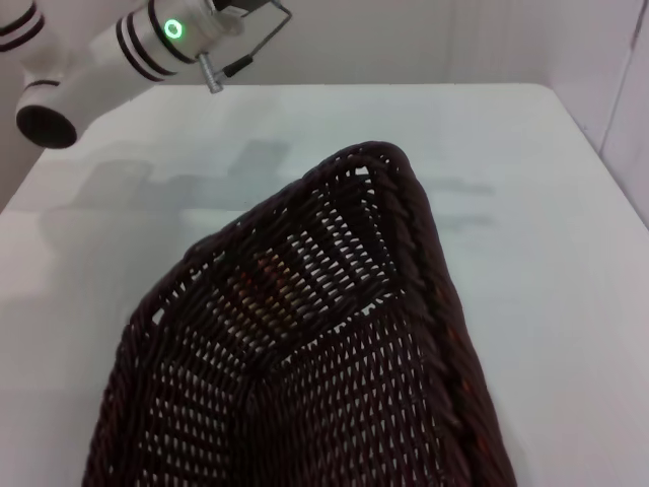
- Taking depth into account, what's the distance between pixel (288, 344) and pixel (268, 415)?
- 47 mm
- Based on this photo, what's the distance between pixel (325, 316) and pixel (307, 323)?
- 12 mm
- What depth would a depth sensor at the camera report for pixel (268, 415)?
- 370 mm
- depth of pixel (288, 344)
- 394 mm
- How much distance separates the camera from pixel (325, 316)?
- 392 mm
